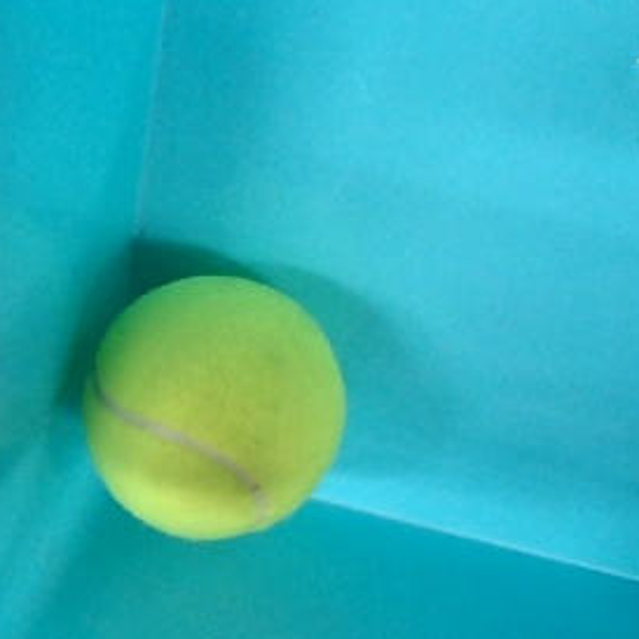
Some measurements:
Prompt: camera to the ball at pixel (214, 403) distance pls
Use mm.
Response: about 206 mm

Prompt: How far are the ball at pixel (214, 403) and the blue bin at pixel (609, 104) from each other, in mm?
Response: about 116 mm

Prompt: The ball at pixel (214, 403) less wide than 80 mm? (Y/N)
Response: Y

